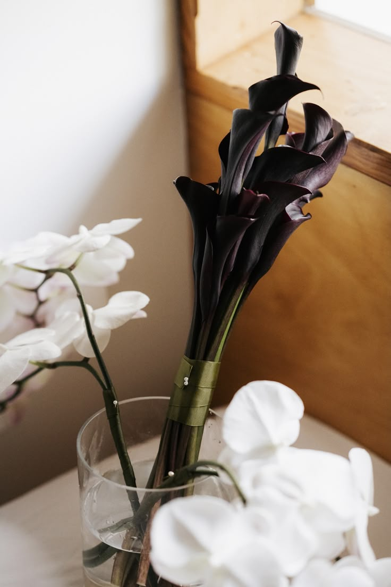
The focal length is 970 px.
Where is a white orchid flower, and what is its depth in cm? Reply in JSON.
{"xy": [362, 504], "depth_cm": 69.6}
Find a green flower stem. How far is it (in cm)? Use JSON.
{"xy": [106, 390], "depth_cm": 88.3}
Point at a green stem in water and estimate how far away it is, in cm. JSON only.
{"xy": [153, 499], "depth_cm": 80.2}
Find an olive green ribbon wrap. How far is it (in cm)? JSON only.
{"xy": [193, 391], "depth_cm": 83.3}
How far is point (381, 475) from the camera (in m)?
1.165
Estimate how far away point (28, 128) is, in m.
1.123
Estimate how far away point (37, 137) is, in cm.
113.8
